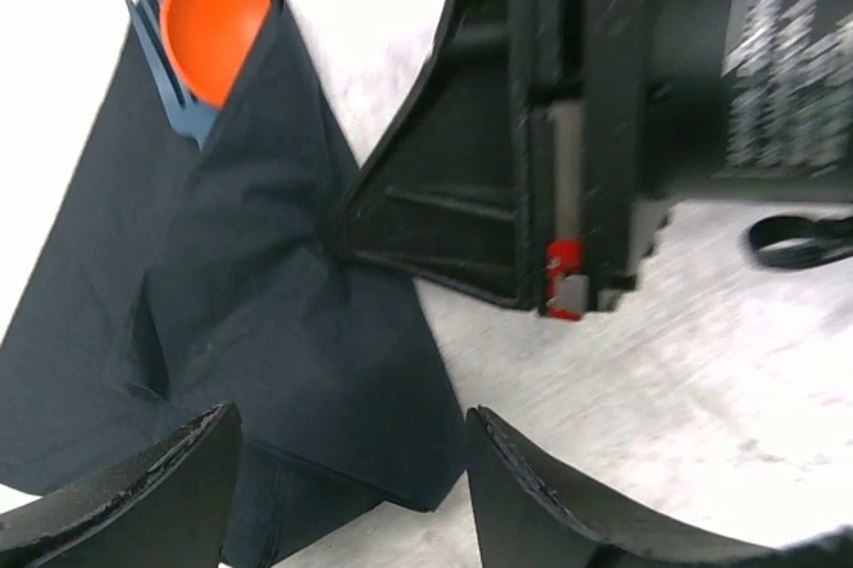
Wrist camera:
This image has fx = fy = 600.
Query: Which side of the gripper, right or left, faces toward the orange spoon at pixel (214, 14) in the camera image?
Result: left
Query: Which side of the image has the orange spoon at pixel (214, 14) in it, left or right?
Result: left
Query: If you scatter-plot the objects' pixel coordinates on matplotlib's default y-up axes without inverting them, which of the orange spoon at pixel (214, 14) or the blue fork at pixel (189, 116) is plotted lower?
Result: the orange spoon
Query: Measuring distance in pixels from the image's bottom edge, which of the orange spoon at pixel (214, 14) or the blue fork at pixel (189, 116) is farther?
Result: the orange spoon
